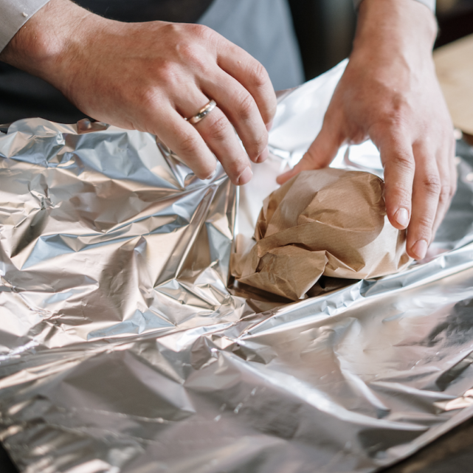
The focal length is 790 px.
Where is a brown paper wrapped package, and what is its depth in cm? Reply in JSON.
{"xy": [321, 234], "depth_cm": 57.8}
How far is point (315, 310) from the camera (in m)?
0.578
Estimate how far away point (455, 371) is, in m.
0.522
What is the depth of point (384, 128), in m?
0.636
